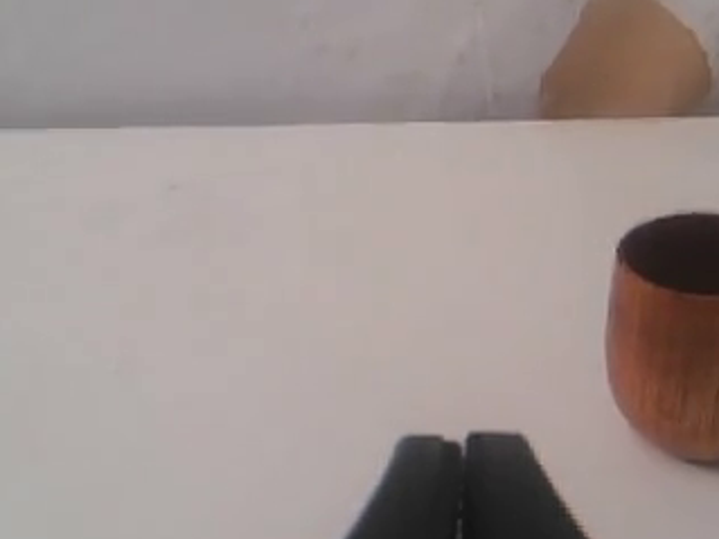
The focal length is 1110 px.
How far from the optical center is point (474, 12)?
0.68 metres

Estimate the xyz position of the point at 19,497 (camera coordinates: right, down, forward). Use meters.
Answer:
(-0.128, 0.085, 0.440)

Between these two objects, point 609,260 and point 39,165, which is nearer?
point 609,260

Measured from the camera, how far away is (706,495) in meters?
0.40

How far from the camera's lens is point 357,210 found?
23.88 inches

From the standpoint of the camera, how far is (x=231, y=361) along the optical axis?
0.50 metres

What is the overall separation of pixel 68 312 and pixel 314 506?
19.1 cm

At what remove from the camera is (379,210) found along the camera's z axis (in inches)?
23.78

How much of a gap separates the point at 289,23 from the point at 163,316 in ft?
0.81

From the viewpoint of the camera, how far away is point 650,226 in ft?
1.35

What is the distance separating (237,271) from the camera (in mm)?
564

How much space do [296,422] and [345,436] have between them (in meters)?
0.02

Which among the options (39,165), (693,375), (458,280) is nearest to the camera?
(693,375)

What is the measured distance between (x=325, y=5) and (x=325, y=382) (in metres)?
0.30

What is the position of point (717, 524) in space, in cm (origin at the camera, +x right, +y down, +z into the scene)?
(12.5, 8.8, 38.6)

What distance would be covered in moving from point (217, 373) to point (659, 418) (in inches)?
7.58

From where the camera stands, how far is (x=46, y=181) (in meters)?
0.68

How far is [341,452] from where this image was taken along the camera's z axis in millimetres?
437

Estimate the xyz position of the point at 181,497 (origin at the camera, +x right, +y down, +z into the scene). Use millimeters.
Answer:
(-66, 84, 428)

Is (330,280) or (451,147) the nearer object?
(330,280)

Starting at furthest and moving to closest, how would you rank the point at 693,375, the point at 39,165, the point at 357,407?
the point at 39,165 → the point at 357,407 → the point at 693,375

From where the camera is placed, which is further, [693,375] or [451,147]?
[451,147]

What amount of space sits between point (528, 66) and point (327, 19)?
0.430 ft
